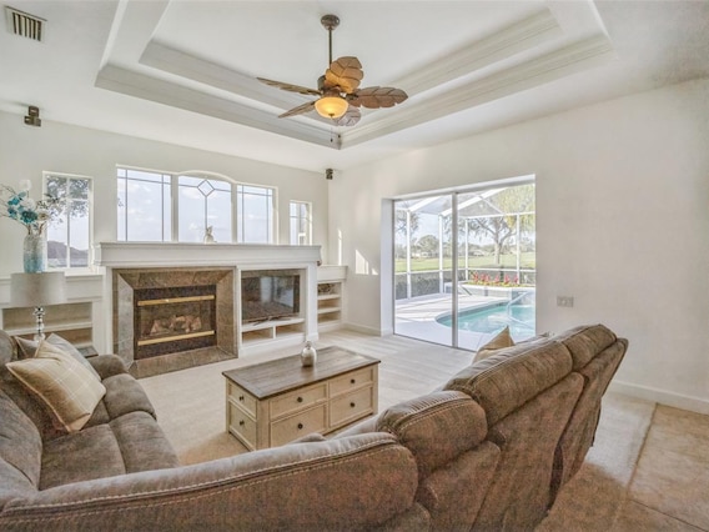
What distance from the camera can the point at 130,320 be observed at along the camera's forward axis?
3973 mm

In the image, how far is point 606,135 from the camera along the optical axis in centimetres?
334

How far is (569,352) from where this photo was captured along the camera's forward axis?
1523mm

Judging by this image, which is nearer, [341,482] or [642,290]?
[341,482]

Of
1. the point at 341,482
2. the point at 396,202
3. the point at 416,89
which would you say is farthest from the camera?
the point at 396,202

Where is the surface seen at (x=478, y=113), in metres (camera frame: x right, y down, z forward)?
(1.33, -1.64, 3.62)

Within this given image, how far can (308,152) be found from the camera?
5.10 metres

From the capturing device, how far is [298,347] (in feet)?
16.6

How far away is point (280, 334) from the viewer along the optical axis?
534cm

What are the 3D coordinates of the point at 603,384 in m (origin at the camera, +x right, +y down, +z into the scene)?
(1.30, 0.62, 1.76)

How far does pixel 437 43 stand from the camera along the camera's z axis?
2934 mm

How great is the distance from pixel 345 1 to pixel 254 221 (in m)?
3.69

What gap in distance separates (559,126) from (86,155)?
5450 millimetres

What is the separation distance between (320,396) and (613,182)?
341 centimetres

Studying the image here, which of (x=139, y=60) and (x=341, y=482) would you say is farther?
(x=139, y=60)

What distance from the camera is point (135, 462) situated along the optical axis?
150cm

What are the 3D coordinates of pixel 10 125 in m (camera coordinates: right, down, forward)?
(-3.67, -1.50, 3.65)

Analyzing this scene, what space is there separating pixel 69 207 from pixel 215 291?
6.29 ft

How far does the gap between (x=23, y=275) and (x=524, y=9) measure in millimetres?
4390

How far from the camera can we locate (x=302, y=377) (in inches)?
96.8

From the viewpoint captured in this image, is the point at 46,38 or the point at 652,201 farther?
the point at 652,201

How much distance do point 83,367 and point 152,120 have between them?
9.71 feet

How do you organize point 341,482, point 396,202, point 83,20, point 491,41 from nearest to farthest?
point 341,482 < point 83,20 < point 491,41 < point 396,202
